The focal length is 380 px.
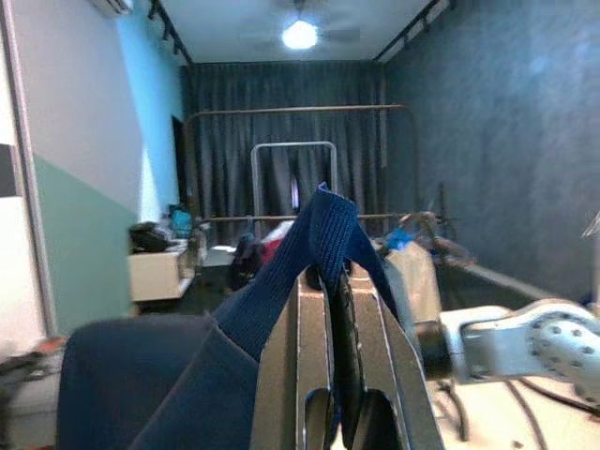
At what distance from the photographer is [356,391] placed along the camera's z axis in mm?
68

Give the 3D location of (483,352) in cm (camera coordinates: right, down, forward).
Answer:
(14.2, 10.1, 29.4)

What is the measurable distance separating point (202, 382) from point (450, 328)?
9.36 inches

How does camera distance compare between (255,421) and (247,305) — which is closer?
(255,421)

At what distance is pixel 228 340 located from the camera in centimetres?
12.0

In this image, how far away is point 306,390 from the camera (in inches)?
2.50

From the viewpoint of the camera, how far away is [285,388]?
0.213 ft

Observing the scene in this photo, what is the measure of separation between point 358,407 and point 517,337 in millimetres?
275

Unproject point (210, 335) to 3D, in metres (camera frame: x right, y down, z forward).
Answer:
(-0.030, 0.037, 0.124)

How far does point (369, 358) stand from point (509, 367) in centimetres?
27.8

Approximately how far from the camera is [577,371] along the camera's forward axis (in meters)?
0.269

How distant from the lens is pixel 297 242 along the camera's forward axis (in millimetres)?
113

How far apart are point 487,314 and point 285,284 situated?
0.836 ft

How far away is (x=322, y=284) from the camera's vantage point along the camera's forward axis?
0.087 m

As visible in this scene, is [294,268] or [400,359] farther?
[294,268]

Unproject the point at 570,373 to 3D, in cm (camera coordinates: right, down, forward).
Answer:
(19.5, 11.0, 27.2)

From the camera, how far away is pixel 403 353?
2.76 inches

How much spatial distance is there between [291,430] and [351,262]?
41 millimetres

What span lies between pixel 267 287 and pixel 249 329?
0.57 inches

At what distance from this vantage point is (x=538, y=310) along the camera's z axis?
0.290 metres
